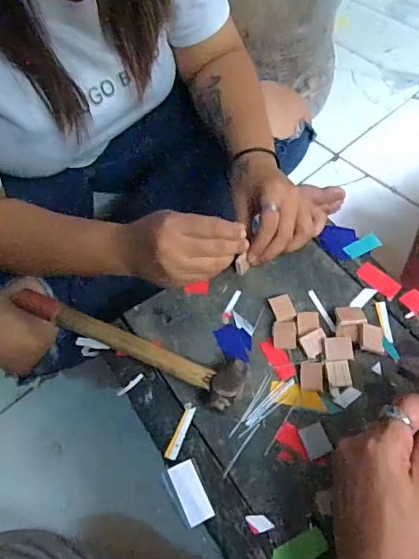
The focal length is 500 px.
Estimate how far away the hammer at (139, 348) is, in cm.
45.0
